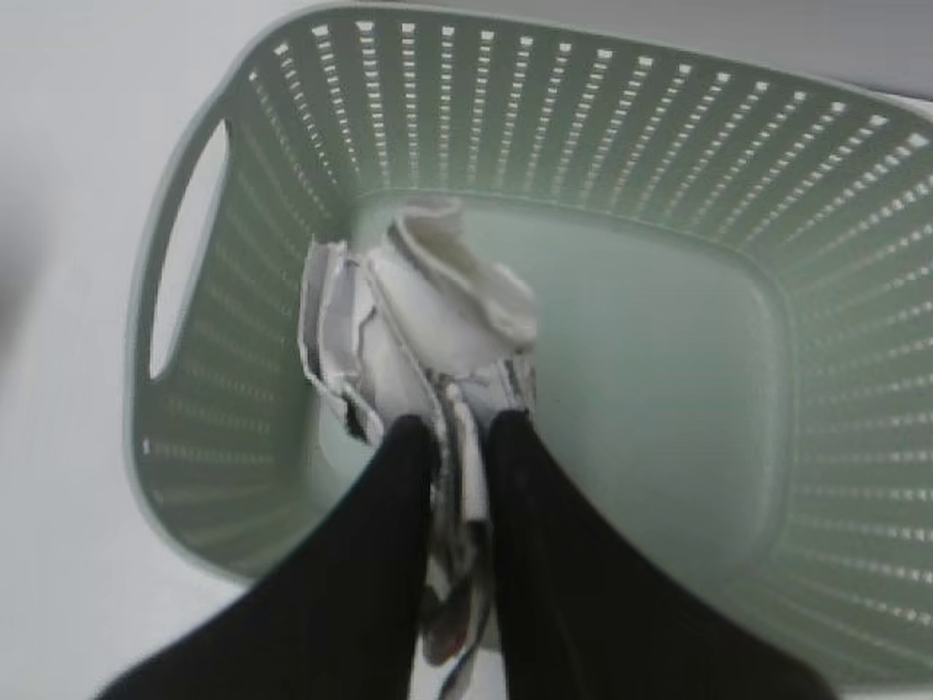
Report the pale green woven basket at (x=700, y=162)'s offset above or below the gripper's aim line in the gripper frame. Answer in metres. 0.027 metres up
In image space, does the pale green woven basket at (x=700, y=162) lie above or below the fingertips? Above
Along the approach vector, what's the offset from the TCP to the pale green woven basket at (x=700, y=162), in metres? About 0.120 metres
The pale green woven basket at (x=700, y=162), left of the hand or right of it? Right
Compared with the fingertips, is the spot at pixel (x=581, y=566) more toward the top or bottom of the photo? Bottom
